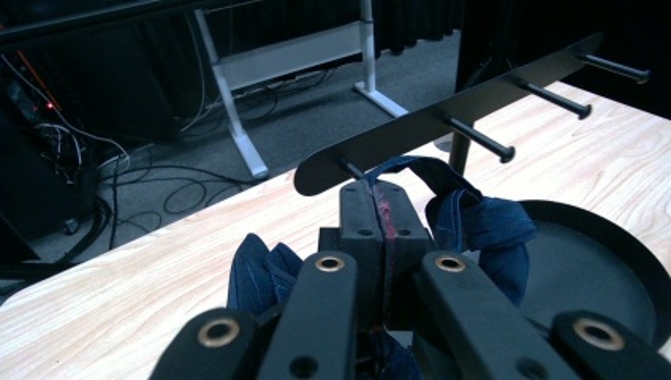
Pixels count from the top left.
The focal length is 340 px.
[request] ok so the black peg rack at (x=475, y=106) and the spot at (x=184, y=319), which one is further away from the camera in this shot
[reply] the spot at (x=184, y=319)
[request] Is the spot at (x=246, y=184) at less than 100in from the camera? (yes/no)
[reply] yes
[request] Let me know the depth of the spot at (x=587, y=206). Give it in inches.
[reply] about 14.4in
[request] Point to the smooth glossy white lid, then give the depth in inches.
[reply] This image doesn't seem to have a smooth glossy white lid in it.
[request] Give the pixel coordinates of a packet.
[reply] I'd need a view that shows the packet, and this one doesn't.
